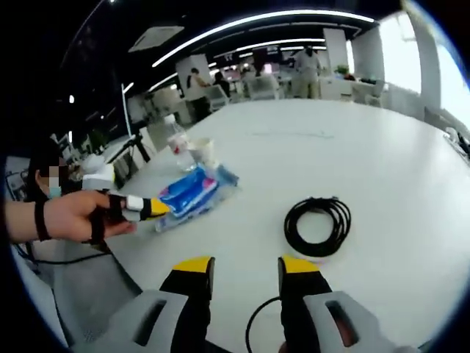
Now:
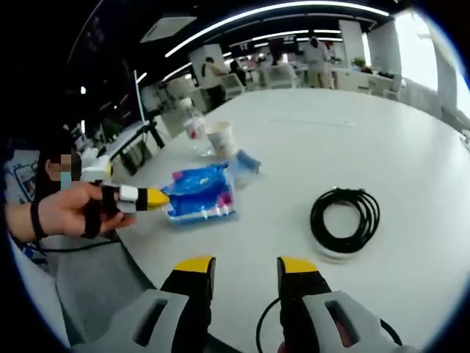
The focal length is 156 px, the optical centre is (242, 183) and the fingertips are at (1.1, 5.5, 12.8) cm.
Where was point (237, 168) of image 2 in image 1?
[218, 182]
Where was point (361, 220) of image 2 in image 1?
[334, 226]
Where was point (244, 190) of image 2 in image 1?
[224, 203]
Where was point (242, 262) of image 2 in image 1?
[226, 268]
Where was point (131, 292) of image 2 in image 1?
[123, 299]
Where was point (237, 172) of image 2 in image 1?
[218, 185]
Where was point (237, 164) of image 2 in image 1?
[218, 178]
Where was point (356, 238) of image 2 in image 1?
[329, 243]
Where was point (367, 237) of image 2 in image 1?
[340, 242]
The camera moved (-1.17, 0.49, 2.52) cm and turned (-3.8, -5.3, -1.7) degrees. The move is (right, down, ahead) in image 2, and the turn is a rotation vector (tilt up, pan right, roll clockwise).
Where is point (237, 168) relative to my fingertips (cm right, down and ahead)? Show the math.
In image 1: (218, 182)
Lens distortion: small
Corrected for the turn = (218, 182) rotated by (3.8, 5.3, 1.7) degrees = (233, 171)
Disparity in x = 233 - 237 = -4 px, too small to triangulate
Estimated depth ~ 34.0 cm
Right of the camera = (x - centre x) * depth / focal length = (237 - 242) * 34.0 / 156 = -1.1 cm
Down from the camera = (y - centre y) * depth / focal length = (168 - 183) * 34.0 / 156 = -3.3 cm
Offset = (right, down, depth) - fingertips = (-1.1, -3.3, 34.0) - (1.1, 5.5, 12.8) = (-2.2, -8.8, 21.2) cm
Is that point where the fingertips would close? no
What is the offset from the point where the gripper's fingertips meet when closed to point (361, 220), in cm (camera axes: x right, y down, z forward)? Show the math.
In image 1: (334, 226)
Lens distortion: too large to triangulate
Estimated depth ~ 17.6 cm
Right of the camera ~ 17.7 cm
Down from the camera ~ 5.6 cm
Offset = (right, down, depth) - fingertips = (17.7, 5.6, 17.6) - (1.1, 5.5, 12.8) = (16.6, 0.1, 4.8) cm
Is that point where the fingertips would close? no
